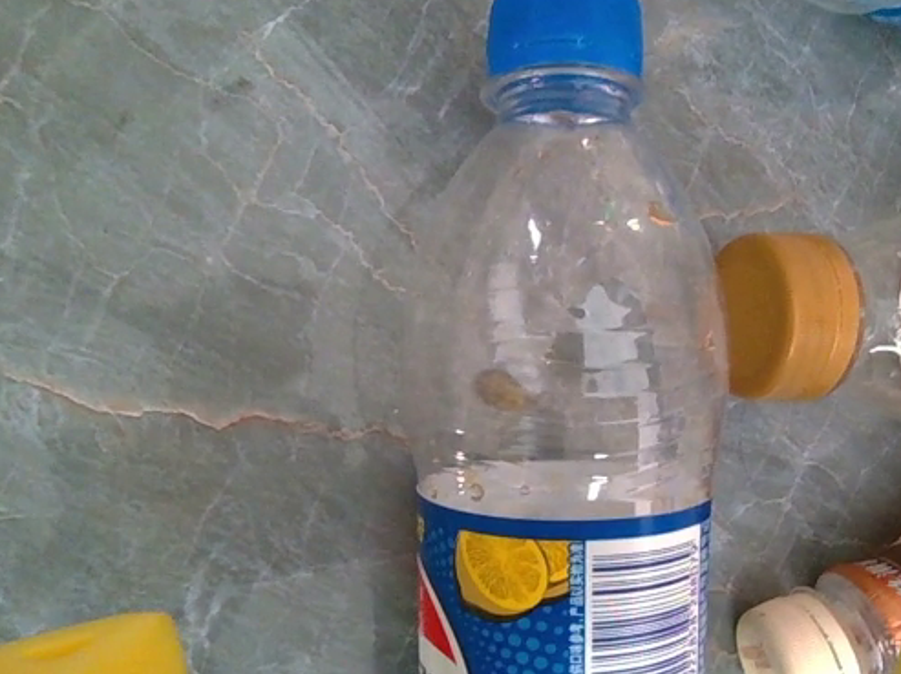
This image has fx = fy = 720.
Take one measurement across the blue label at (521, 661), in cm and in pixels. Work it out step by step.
Real size ≈ 5.2 cm
Opposite edges: (420, 660), (700, 663)
Size in pixels = √((700 - 420)² + (663 - 660)²) = 280 px
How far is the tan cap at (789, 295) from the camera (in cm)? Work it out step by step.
Real size ≈ 3.7 cm
Opposite edges: (789, 234), (789, 399)
Size in pixels = 399 - 234 = 165 px
Distance from the camera = focal length × real size / size in pixels = 720 × 3.7 / 165 = 16.1 cm
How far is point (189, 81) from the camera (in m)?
0.144
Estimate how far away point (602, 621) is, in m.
0.119
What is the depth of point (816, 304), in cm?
15.3
